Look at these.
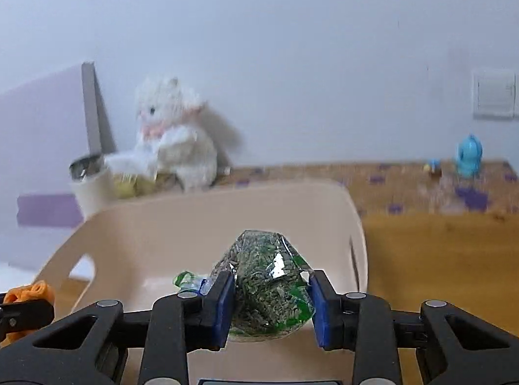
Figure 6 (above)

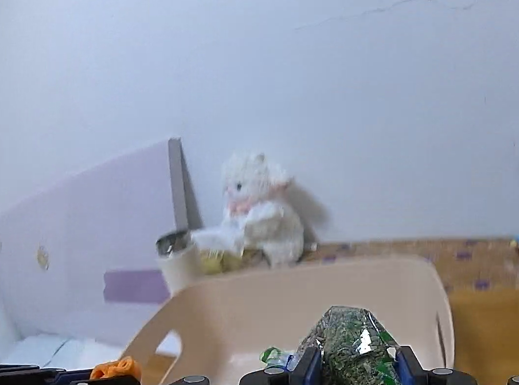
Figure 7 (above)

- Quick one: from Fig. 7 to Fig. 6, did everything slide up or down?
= up
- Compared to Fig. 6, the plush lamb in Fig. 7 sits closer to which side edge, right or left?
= right
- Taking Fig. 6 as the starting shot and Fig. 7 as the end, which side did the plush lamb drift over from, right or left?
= left
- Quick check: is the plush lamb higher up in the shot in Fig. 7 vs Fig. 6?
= no
